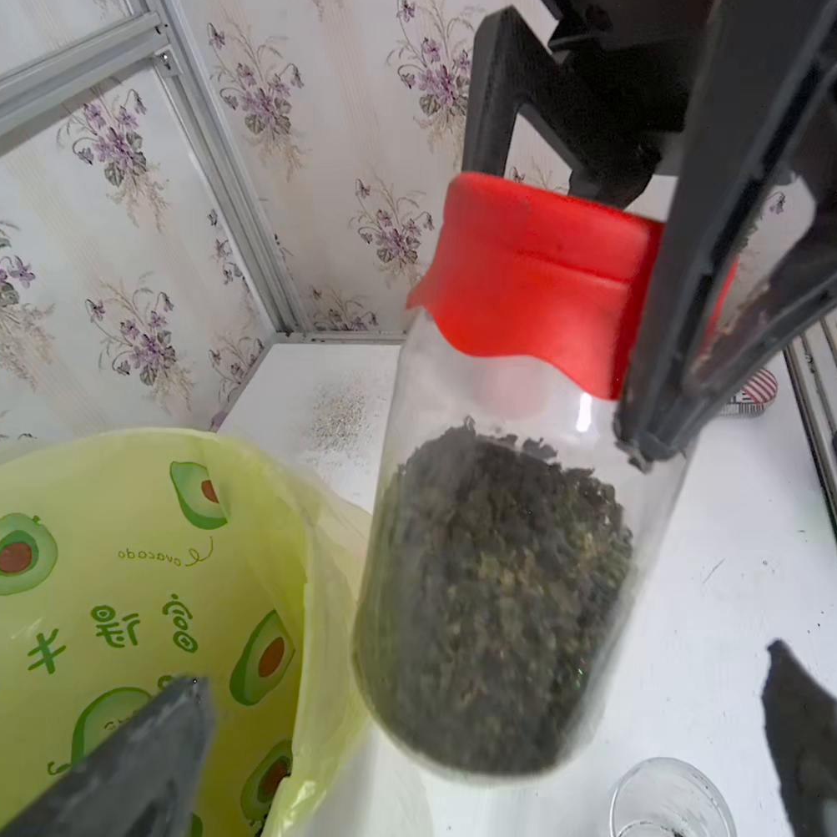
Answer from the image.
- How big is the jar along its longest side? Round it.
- about 12 cm
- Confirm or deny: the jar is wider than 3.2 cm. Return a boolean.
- true
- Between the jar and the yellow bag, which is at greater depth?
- the yellow bag
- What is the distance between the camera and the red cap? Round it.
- about 10 cm
